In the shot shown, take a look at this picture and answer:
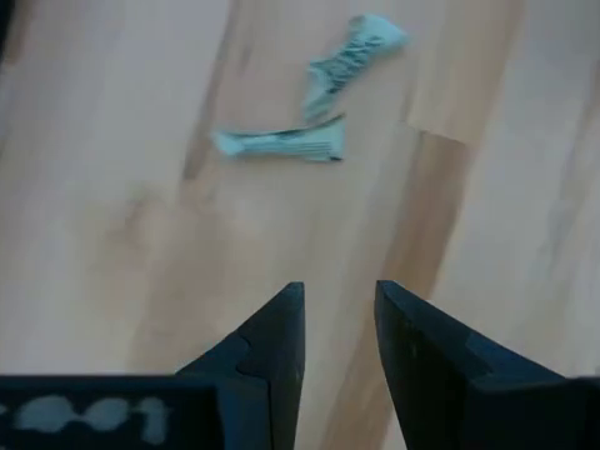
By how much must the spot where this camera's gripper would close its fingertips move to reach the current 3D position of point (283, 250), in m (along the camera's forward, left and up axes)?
(0.083, 0.020, 0.008)

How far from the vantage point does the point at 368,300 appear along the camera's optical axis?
0.634ft

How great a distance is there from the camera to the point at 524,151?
0.192 meters

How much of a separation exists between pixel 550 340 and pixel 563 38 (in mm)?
147

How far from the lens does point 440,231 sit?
19.3 cm

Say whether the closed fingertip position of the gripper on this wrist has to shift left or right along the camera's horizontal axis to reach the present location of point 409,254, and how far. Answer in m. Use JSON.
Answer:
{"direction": "right", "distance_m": 0.040}

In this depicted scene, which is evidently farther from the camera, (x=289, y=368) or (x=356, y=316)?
(x=356, y=316)

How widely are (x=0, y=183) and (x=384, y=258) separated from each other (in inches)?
7.25

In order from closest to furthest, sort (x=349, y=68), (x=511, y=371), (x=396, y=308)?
(x=511, y=371) < (x=396, y=308) < (x=349, y=68)

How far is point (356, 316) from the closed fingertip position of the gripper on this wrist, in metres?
0.089

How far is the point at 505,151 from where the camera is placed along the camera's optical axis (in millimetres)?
192

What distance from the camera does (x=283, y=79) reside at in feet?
0.626

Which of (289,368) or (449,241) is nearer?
(289,368)

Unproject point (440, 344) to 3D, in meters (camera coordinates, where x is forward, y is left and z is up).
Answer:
(0.069, -0.024, -0.021)

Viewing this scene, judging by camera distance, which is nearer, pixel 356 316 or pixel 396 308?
pixel 396 308

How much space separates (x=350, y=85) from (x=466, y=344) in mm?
150

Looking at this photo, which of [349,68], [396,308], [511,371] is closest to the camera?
[511,371]

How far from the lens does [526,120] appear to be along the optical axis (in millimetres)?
192

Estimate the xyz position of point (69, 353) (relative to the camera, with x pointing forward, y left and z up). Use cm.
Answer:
(19.3, 11.0, -6.1)

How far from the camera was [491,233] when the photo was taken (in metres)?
0.193

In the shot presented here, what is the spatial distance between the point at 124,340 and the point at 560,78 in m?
0.244

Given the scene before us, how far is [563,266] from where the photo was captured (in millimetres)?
194

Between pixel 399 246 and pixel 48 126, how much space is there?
17.5 centimetres

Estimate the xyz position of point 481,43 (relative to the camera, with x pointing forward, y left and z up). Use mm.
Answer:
(191, -87, 87)

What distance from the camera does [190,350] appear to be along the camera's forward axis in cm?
19.3

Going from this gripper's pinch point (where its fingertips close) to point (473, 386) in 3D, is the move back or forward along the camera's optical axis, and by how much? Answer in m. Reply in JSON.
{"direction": "back", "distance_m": 0.052}

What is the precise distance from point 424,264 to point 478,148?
0.201ft
